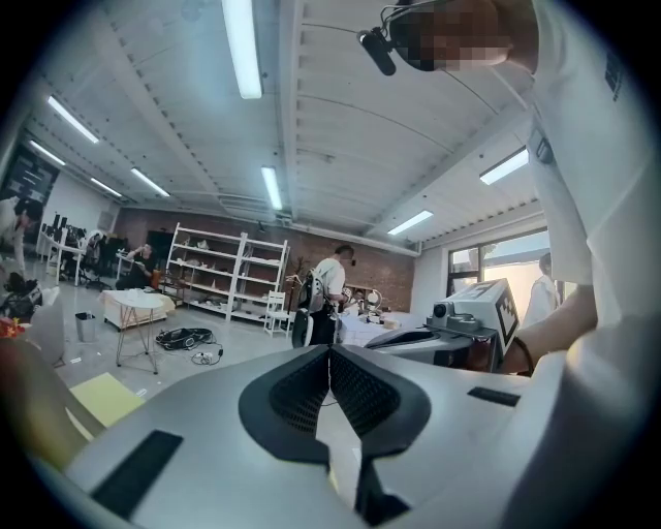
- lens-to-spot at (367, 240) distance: 431 centimetres.
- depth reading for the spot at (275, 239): 418 centimetres.
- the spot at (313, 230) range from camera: 419 centimetres.
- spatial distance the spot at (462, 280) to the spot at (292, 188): 457 centimetres.
